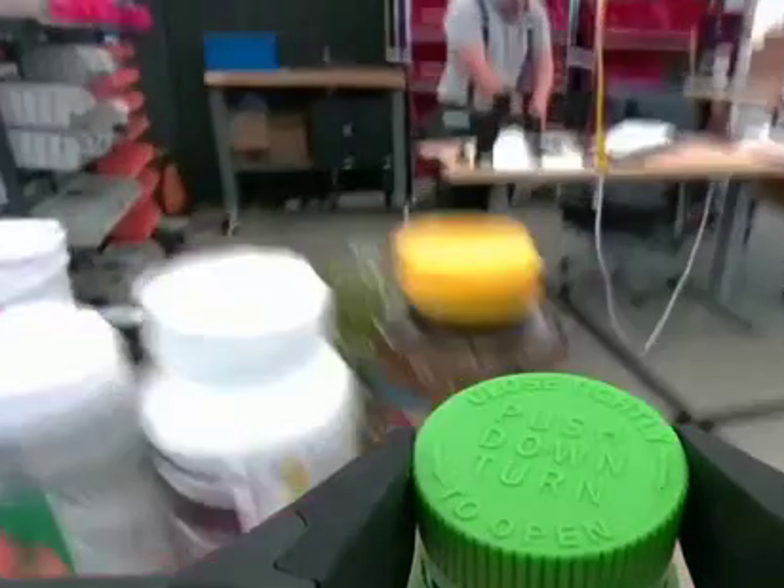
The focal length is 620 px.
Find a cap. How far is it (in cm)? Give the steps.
Location: (550, 469)
Endpoints: (415, 483), (675, 526)
Size in pixels = √((675 - 415)² + (526 - 483)²) = 264 px
Physical size ≈ 3.7 cm
Depth = focal length · physical size / size in pixels = 620 · 3.7 / 264 = 8.7 cm
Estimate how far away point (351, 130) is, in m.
3.990
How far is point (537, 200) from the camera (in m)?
3.483
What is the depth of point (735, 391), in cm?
235.1
